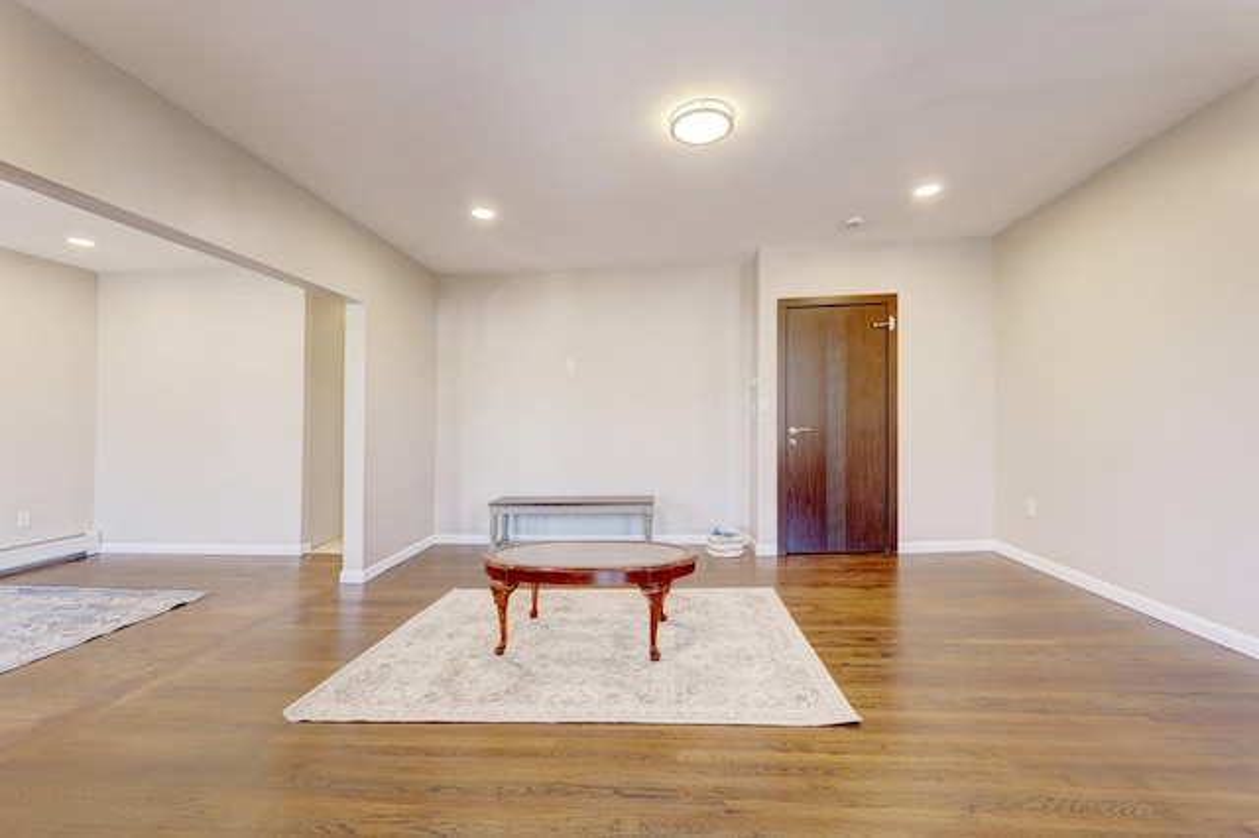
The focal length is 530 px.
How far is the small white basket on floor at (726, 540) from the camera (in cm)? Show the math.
Edges: (706, 542), (747, 542)
Physical size ≈ 33.6 cm
Size in pixels = 747 − 706 = 41 px
Depth = focal length × physical size ÷ size in pixels = 530 × 33.6 ÷ 41 = 434.3 cm
